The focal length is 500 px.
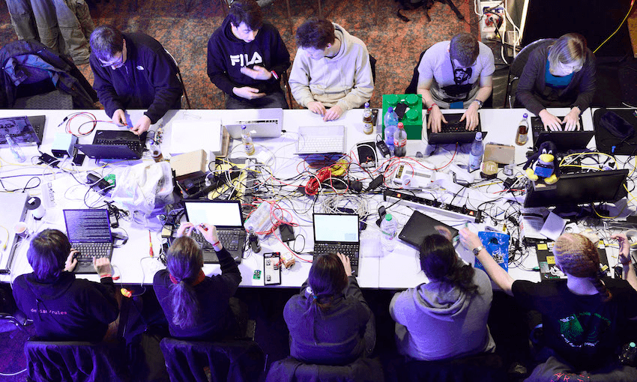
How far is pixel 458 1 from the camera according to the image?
5.23 metres

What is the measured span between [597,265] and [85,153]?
10.5ft

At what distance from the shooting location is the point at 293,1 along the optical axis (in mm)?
5418

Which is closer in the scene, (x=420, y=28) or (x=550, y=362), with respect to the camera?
(x=550, y=362)

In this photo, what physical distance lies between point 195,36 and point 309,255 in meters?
3.31

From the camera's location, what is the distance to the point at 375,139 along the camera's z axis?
3.44m

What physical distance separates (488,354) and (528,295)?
1.19 ft

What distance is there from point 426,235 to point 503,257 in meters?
0.44

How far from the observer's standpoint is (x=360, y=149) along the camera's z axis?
3385mm

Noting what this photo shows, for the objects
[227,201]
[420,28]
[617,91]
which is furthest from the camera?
[420,28]

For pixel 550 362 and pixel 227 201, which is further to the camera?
pixel 227 201

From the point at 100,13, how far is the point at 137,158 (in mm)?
2929

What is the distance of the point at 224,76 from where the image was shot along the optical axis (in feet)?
13.0

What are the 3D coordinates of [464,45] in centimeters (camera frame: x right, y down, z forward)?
(94, -94, 326)

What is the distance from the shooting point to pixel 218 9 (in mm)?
5477

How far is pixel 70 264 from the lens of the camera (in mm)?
2967

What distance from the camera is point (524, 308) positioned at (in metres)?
3.13

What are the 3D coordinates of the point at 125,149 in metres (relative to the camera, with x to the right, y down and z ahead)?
(-1.29, -0.28, 3.36)

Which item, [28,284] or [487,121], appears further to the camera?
[487,121]

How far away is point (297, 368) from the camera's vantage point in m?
2.38

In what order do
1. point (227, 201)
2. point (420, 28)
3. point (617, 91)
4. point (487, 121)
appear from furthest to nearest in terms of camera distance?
point (420, 28)
point (617, 91)
point (487, 121)
point (227, 201)

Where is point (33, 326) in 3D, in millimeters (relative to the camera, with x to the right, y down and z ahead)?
(-2014, 955, 3555)

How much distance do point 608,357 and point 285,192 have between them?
199 cm
